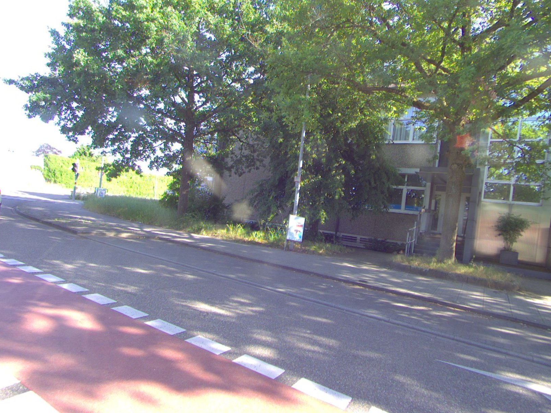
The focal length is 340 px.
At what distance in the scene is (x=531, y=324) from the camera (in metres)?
6.30

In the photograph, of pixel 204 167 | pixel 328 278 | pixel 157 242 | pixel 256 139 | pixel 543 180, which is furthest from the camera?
pixel 204 167

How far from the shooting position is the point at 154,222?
52.4 ft

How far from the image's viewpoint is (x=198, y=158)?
2211cm

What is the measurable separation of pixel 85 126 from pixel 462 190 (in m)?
15.2

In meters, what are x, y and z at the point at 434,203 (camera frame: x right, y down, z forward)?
(8.44, -0.13, 17.93)

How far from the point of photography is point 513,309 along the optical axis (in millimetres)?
7042

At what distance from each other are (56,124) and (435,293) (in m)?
15.5

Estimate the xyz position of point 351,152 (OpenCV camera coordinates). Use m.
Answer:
(3.57, -2.43, 16.04)

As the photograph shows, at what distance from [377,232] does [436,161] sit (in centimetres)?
484

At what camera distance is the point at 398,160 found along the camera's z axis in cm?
1903

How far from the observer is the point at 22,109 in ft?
44.7

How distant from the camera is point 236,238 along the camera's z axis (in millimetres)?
13378

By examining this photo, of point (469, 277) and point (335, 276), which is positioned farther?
point (469, 277)

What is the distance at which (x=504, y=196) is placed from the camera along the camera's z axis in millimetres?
17833

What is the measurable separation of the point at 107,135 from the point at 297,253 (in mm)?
12453

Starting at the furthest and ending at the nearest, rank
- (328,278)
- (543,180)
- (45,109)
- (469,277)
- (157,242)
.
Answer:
(543,180) → (45,109) → (157,242) → (469,277) → (328,278)

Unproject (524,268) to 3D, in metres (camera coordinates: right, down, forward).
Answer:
(9.58, 2.31, 12.86)

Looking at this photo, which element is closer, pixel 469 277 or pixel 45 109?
pixel 469 277

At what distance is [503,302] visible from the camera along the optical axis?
7.60 meters

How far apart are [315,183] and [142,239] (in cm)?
688

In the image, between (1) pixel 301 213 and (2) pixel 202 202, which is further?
(2) pixel 202 202

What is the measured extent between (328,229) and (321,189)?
285 inches
